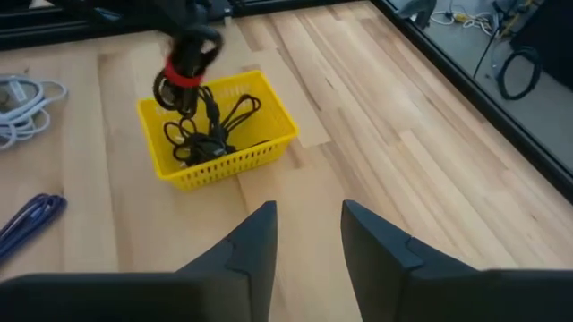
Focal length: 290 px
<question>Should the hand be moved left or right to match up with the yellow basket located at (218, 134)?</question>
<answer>Left.</answer>
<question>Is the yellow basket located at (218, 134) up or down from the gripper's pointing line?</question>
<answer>Down.</answer>
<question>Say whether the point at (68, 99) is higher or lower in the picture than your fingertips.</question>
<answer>Higher.</answer>
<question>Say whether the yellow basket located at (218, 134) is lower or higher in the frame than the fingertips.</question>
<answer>Higher.</answer>
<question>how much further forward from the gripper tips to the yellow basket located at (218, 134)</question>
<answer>0.227 metres.</answer>
